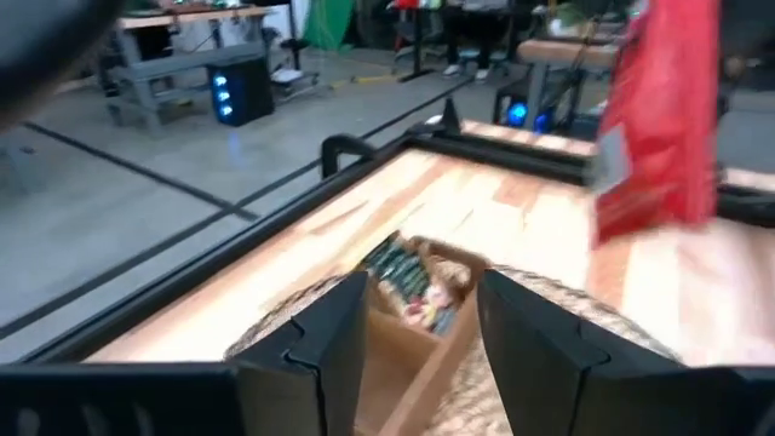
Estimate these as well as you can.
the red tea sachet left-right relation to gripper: Right.
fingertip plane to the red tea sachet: 0.5 cm.
